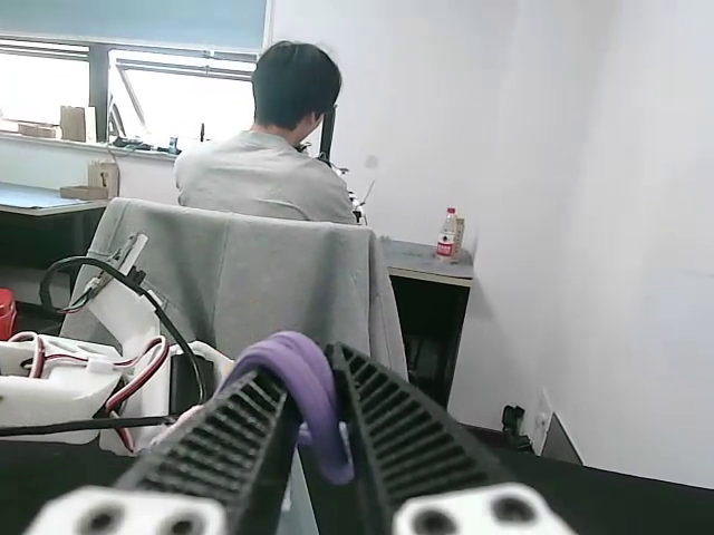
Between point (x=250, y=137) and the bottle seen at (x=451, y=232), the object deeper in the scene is the bottle seen at (x=451, y=232).
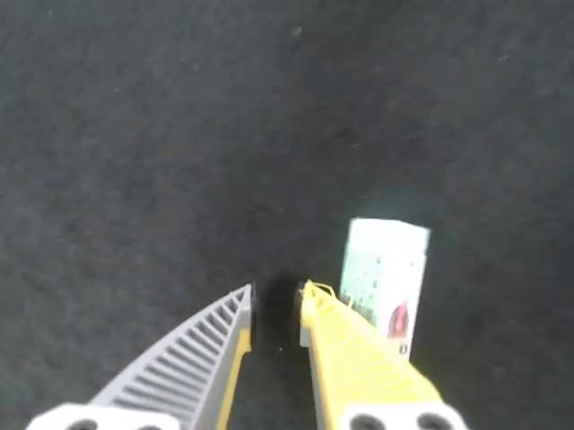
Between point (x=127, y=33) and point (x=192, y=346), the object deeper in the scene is point (x=127, y=33).
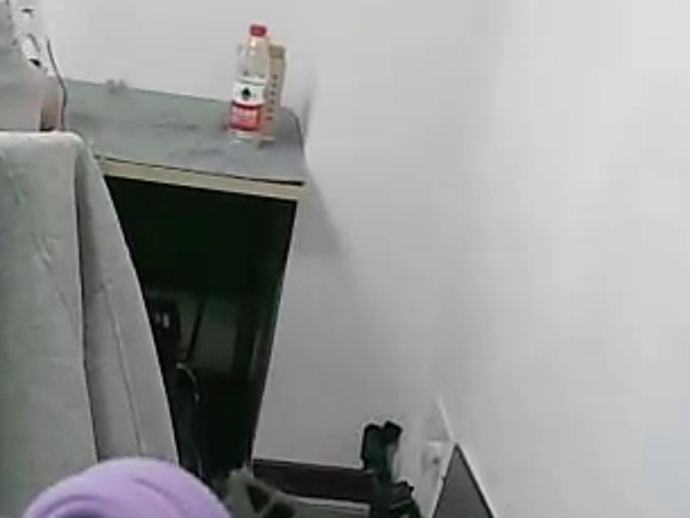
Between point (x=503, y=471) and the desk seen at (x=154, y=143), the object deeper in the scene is the desk seen at (x=154, y=143).
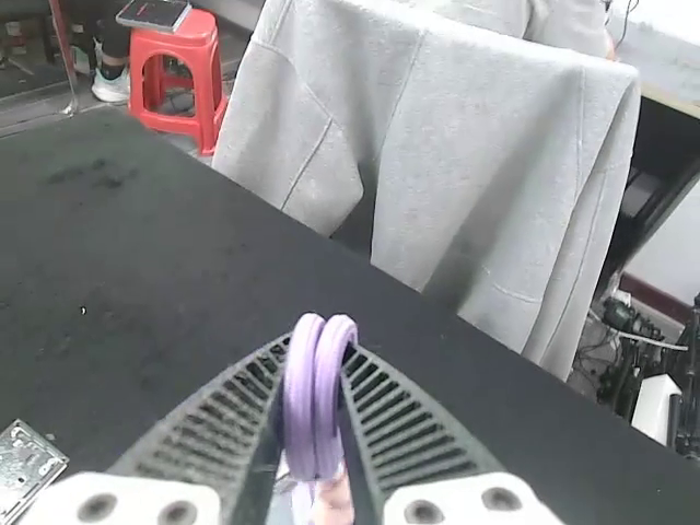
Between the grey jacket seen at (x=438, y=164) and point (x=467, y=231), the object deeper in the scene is point (x=467, y=231).
